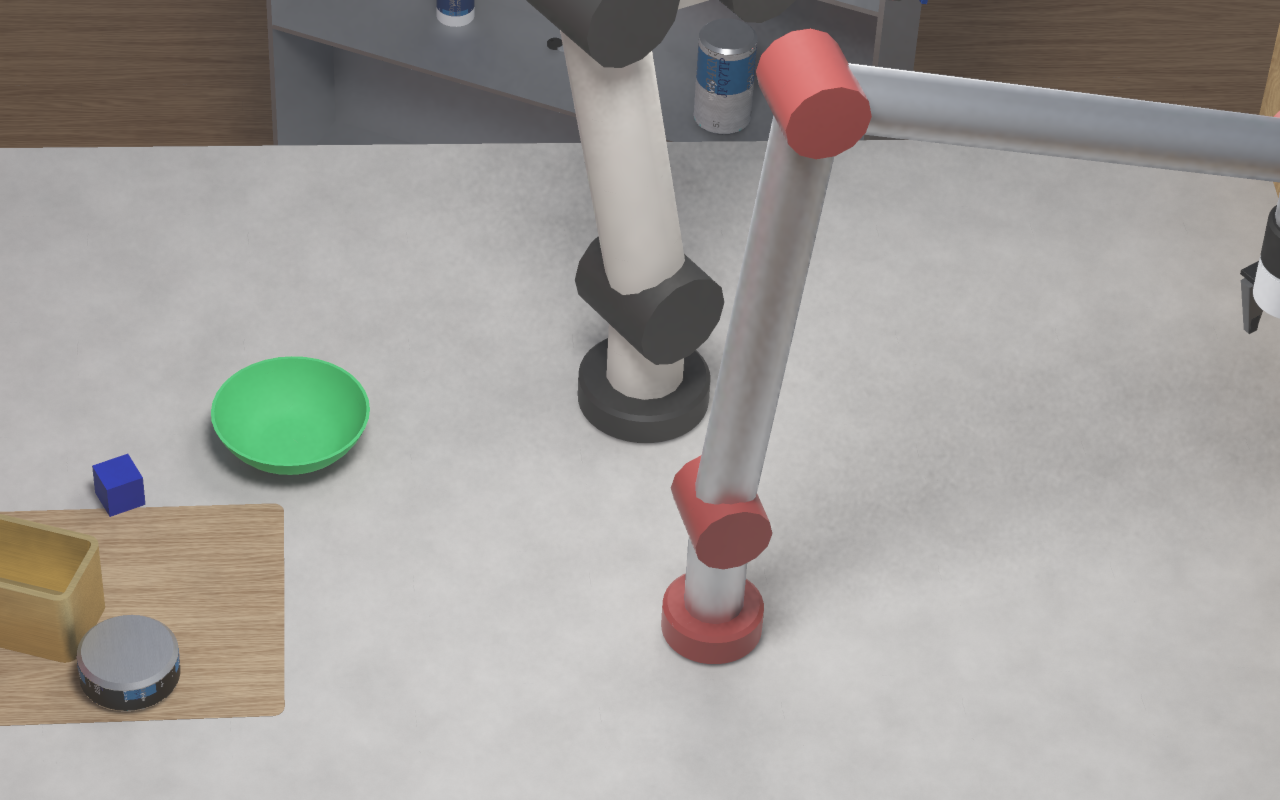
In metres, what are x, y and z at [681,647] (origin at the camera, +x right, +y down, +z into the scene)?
(0.036, 0.212, 2.732)

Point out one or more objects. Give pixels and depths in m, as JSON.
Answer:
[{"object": "block", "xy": [118, 485], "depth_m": 2.815}, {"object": "bowl", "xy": [290, 414], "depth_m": 2.933}]

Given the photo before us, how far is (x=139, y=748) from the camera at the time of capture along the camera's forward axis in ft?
8.677

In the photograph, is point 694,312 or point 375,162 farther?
point 375,162

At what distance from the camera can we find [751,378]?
2.533 meters

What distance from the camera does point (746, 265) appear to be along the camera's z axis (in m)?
2.476

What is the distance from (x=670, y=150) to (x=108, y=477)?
0.729 meters

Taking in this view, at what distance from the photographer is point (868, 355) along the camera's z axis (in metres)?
3.030

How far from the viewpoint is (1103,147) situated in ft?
8.083

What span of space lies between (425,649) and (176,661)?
0.214 metres

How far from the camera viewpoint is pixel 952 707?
271.4 cm

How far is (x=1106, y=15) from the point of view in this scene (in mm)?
4707

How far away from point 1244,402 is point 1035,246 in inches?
11.03

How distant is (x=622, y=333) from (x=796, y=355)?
0.771ft

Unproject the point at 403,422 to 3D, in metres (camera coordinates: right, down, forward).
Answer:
(-0.218, 0.021, 2.938)

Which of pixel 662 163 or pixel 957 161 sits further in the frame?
pixel 957 161

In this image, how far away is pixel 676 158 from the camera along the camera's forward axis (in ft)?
10.603

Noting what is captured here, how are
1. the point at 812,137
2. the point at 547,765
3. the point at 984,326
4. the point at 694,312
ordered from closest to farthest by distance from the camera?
the point at 812,137 → the point at 547,765 → the point at 694,312 → the point at 984,326
